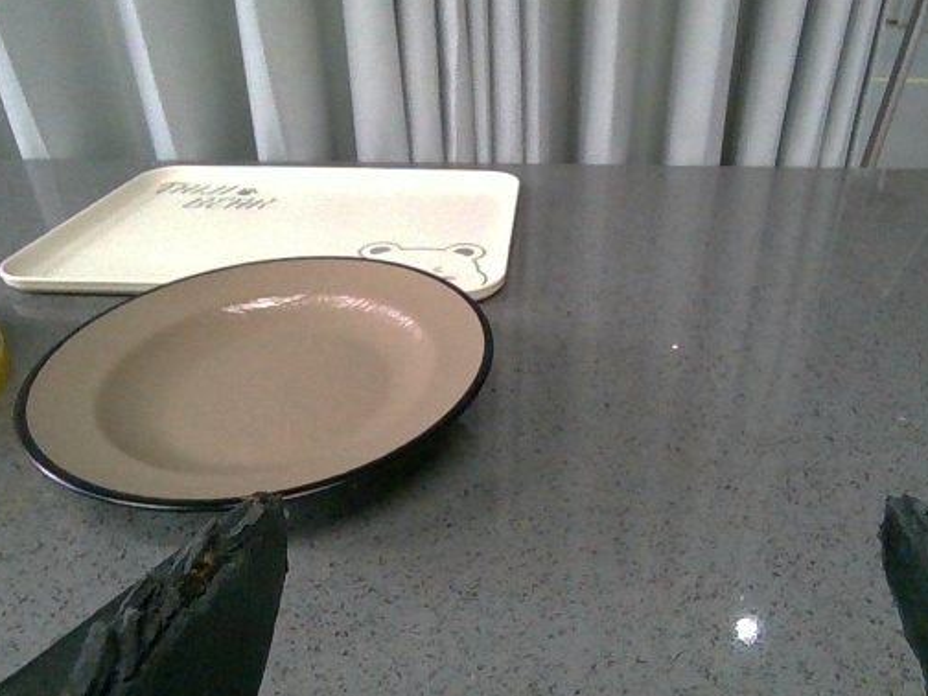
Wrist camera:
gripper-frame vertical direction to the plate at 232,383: down
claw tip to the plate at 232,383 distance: 33.0 cm
